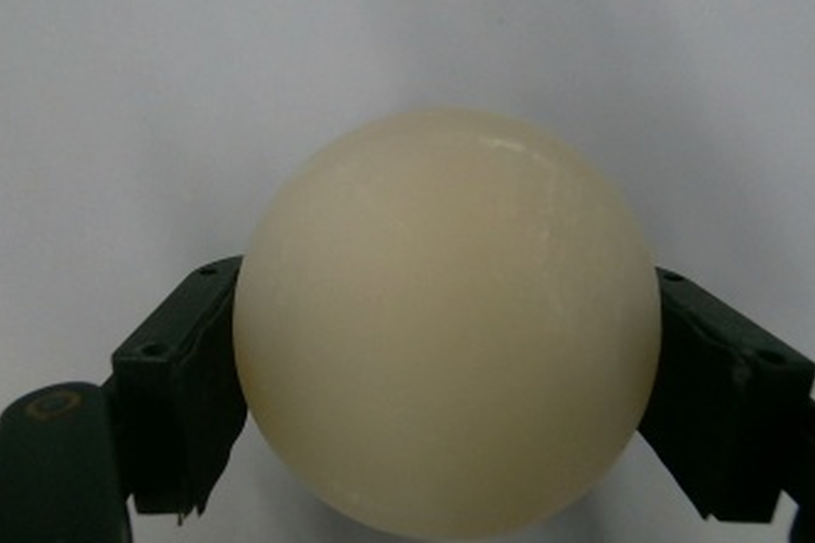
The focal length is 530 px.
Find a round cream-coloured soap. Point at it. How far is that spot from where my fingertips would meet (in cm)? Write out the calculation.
Where the fingertips would meet: pixel (420, 280), depth ~ 11.2 cm
Round cream-coloured soap: pixel (449, 302), depth ~ 6.9 cm
Forward = object depth - fingertip depth = 6.9 - 11.2 = -4.3 cm
Right of the fingertips ~ 0.0 cm
Down from the fingertips ~ 0.0 cm
Straight-line distance = sqrt(forward**2 + right**2 + down**2) = sqrt((-4.3)**2 + 0.0**2 + 0.0**2) = 4.3 cm
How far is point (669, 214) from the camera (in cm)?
11.3
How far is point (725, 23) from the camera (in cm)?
11.3
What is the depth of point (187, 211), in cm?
11.0
